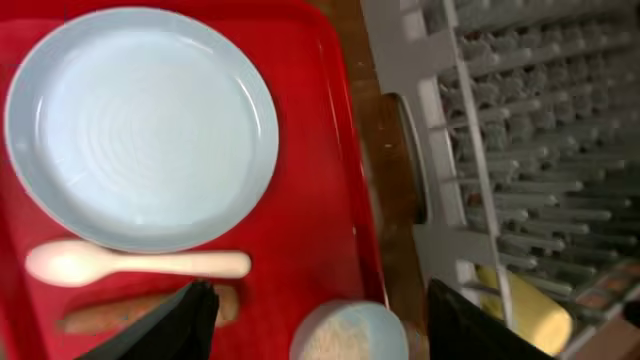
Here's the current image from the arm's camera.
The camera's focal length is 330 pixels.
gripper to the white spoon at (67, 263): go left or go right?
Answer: left
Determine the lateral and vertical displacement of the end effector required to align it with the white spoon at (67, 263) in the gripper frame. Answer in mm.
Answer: 179 mm left / 80 mm down
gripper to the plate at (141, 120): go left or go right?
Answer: left
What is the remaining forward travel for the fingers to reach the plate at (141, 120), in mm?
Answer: 175 mm
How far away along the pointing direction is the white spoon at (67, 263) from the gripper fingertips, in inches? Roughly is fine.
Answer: 4 in
